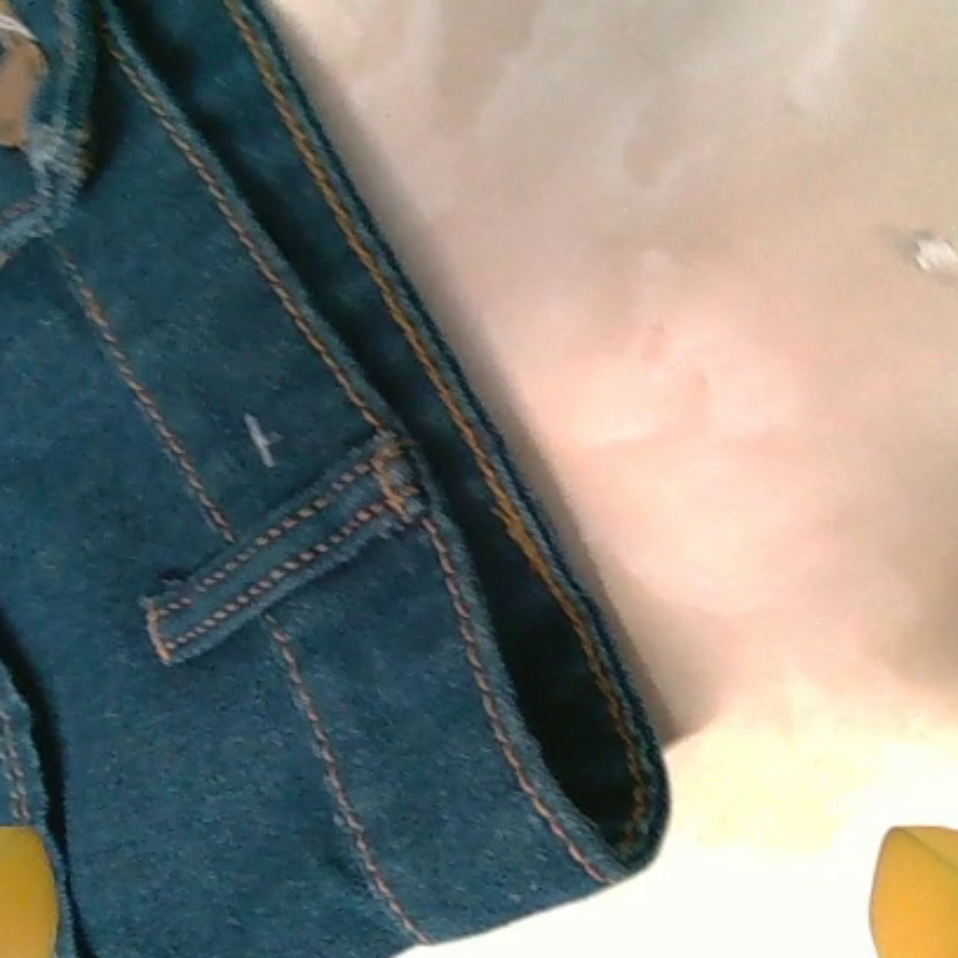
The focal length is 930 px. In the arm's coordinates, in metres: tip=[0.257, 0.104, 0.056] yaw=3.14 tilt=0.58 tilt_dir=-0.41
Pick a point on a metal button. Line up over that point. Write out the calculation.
Metal button: at (17, 78)
Spot straight below the gripper: (614, 722)
Gap right in the picture ≈ -0.099 m
Gap up in the picture ≈ 0.092 m
Picture right, in the arm's axes = (cos(yaw), sin(yaw)) = (cos(3.14), sin(3.14)) = (-1.000, 0.002)
Picture up, in the arm's axes = (-sin(yaw), cos(yaw)) = (-0.002, -1.000)
Move = gap right · picture right + gap up · picture up = -0.099 · (-1.000, 0.002) + 0.092 · (-0.002, -1.000) = (0.099, -0.092) m
New position = tip + move = (0.257, 0.104) + (0.099, -0.092) = (0.356, 0.012) m
Length of the move = √(0.099² + (-0.092)²) = 0.135 m
Already lined up (within 0.02 m)? 0.135 ≥ 0.02, so no
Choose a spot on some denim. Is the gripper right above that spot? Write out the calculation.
Denim: at (153, 555)
Spot straight below the gripper: (614, 722)
Gap right in the picture ≈ -0.087 m
Gap up in the picture ≈ 0.013 m
Picture right, in the arm's axes = (cos(yaw), sin(yaw)) = (cos(3.14), sin(3.14)) = (-1.000, 0.002)
Picture up, in the arm's axes = (-sin(yaw), cos(yaw)) = (-0.002, -1.000)
Move = gap right · picture right + gap up · picture up = -0.087 · (-1.000, 0.002) + 0.013 · (-0.002, -1.000) = (0.087, -0.013) m
New position = tip + move = (0.257, 0.104) + (0.087, -0.013) = (0.344, 0.091) m
Length of the move = √(0.087² + (-0.013)²) = 0.088 m
Lined up (within 0.02 m)? 0.088 ≥ 0.02, so no
